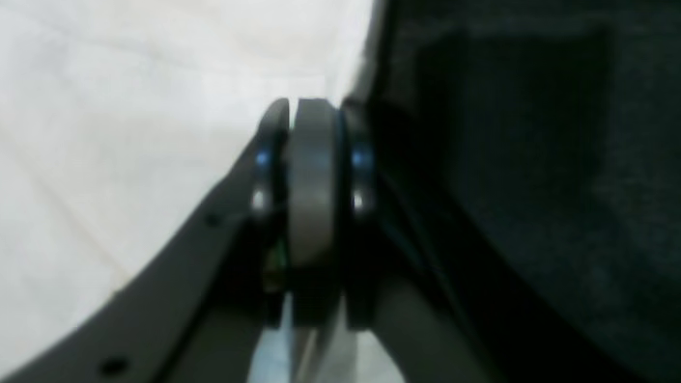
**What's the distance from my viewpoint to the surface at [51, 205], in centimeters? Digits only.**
15.8

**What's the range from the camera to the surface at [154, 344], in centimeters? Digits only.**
6.2

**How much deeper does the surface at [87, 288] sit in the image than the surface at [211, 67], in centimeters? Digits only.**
3.0

